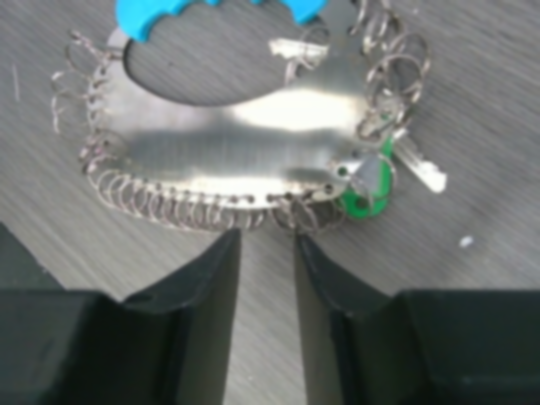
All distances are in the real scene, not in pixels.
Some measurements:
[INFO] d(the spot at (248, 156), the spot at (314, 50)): 56 mm
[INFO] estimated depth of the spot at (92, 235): 213 mm
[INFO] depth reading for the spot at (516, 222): 129 mm
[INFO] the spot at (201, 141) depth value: 168 mm
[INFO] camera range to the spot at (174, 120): 174 mm
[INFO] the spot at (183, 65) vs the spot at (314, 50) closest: the spot at (314, 50)
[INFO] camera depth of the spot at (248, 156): 158 mm
